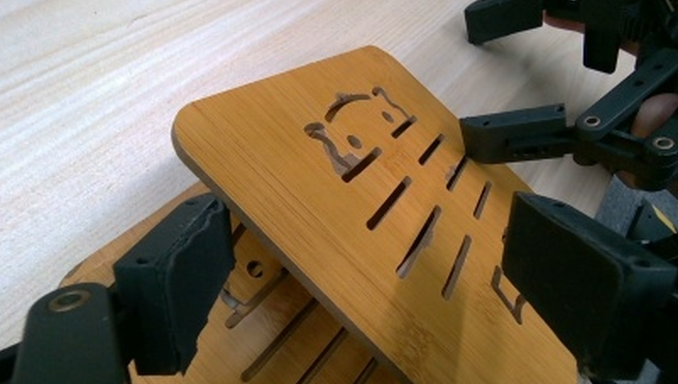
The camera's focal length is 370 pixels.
The estimated depth of the spot at (14, 137) from the camera is 5.1 inches.
The depth of the spot at (545, 339) is 4.6 inches.
Between the spot at (83, 19) and the spot at (661, 274), the one that comes first in depth is the spot at (661, 274).
The straight-line distance between the spot at (545, 339) and the spot at (169, 303) is 4.5 inches.
The distance from the camera to the spot at (176, 295) is 2.7 inches.
The distance between the lens and the spot at (198, 41) is 6.6 inches.
Taking depth into account, the spot at (83, 19) and the spot at (176, 295) are 5.8 inches apart.
